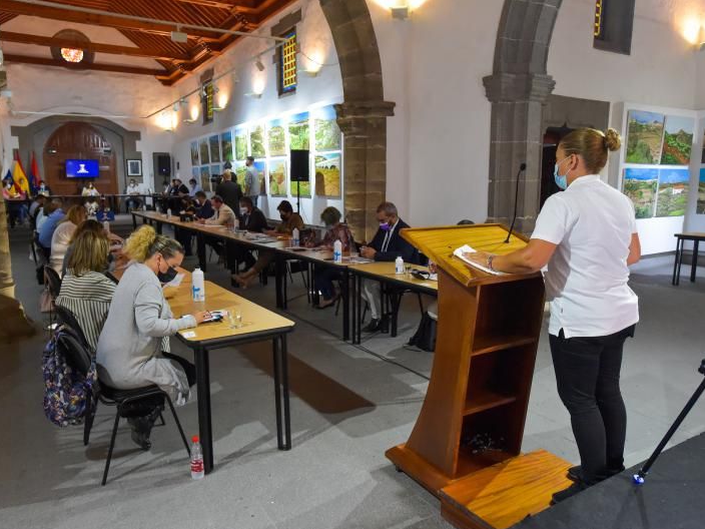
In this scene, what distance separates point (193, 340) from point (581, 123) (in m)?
7.45

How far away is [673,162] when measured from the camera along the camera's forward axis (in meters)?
9.71

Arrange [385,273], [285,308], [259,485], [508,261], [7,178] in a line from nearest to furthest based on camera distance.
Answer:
1. [508,261]
2. [259,485]
3. [385,273]
4. [285,308]
5. [7,178]

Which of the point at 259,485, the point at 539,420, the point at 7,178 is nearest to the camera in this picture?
the point at 259,485

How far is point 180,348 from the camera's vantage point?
5240mm

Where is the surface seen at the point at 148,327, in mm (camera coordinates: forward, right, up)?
(2745, -1066, -327)

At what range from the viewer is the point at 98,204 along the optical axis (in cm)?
1605

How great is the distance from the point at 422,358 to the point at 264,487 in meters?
2.28

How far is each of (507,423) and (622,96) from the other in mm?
7944

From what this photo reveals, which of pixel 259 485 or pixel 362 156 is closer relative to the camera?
pixel 259 485

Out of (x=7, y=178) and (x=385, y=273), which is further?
(x=7, y=178)

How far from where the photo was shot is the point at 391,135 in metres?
7.70

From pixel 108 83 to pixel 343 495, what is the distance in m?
19.2

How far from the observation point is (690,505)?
2.03m

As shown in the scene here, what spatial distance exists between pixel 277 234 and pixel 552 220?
233 inches

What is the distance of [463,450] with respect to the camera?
2740 millimetres

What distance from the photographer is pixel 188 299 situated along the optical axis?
3.77 metres

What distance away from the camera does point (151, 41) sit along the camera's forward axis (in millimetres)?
16999

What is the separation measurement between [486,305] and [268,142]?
1021cm

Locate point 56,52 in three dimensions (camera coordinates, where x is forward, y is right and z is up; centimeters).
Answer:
(1701, -960, 687)

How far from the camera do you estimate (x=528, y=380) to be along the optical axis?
2.65 m

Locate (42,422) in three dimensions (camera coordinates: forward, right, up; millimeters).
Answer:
(3538, -2094, -1066)
